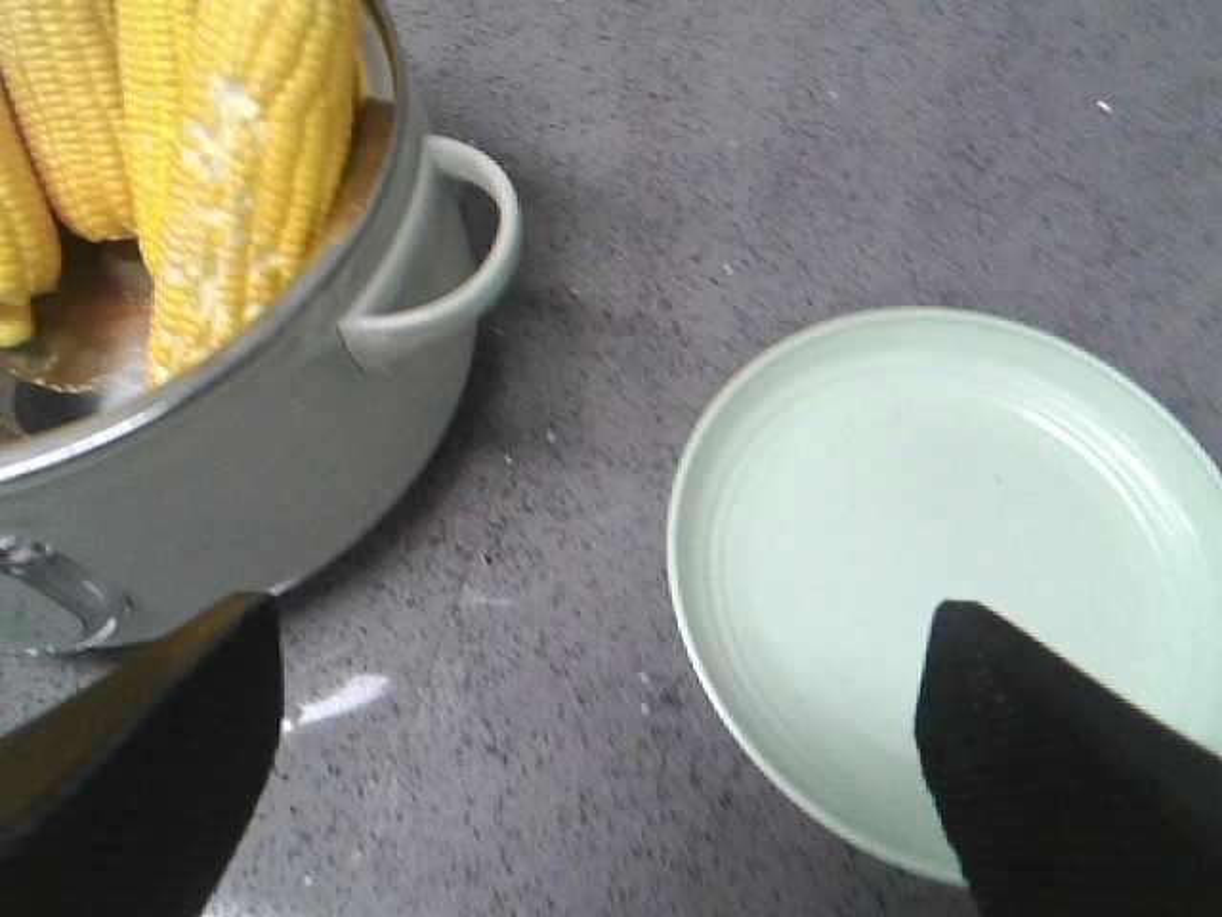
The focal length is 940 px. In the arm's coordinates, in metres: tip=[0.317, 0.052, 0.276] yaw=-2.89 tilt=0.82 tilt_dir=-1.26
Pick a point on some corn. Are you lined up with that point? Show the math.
Corn: at (260, 151)
Spot straight below the gripper: (641, 805)
Offset right in the picture: about -0.102 m
Offset up in the picture: about 0.155 m
Picture right, in the arm's axes = (cos(yaw), sin(yaw)) = (cos(-2.89), sin(-2.89)) = (-0.969, -0.249)
Picture up, in the arm's axes = (-sin(yaw), cos(yaw)) = (0.249, -0.969)
Move = offset right * picture right + offset up * picture up = -0.102 * (-0.969, -0.249) + 0.155 * (0.249, -0.969) = (0.137, -0.125) m
Goal = tip + move = (0.317, 0.052) + (0.137, -0.125) = (0.454, -0.073) m
Length of the move = sqrt(0.137^2 + (-0.125)^2) = 0.185 m
Lined up (within 0.02 m)? 0.185 >= 0.02, so no
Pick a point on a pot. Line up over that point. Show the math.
Pot: at (231, 478)
Spot straight below the gripper: (641, 805)
Offset right in the picture: about -0.111 m
Offset up in the picture: about 0.076 m
Picture right, in the arm's axes = (cos(yaw), sin(yaw)) = (cos(-2.89), sin(-2.89)) = (-0.969, -0.249)
Picture up, in the arm's axes = (-sin(yaw), cos(yaw)) = (0.249, -0.969)
Move = offset right * picture right + offset up * picture up = -0.111 * (-0.969, -0.249) + 0.076 * (0.249, -0.969) = (0.126, -0.046) m
Goal = tip + move = (0.317, 0.052) + (0.126, -0.046) = (0.443, 0.006) m
Length of the move = sqrt(0.126^2 + (-0.046)^2) = 0.134 m
Lined up before moving (within 0.02 m)? 0.134 >= 0.02, so no
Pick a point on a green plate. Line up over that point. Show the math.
Green plate: at (905, 459)
Spot straight below the gripper: (641, 805)
Offset right in the picture: about 0.101 m
Offset up in the picture: about 0.123 m
Picture right, in the arm's axes = (cos(yaw), sin(yaw)) = (cos(-2.89), sin(-2.89)) = (-0.969, -0.249)
Picture up, in the arm's axes = (-sin(yaw), cos(yaw)) = (0.249, -0.969)
Move = offset right * picture right + offset up * picture up = 0.101 * (-0.969, -0.249) + 0.123 * (0.249, -0.969) = (-0.067, -0.144) m
Goal = tip + move = (0.317, 0.052) + (-0.067, -0.144) = (0.250, -0.092) m
Length of the move = sqrt((-0.067)^2 + (-0.144)^2) = 0.159 m
Lined up before moving (within 0.02 m)? 0.159 >= 0.02, so no
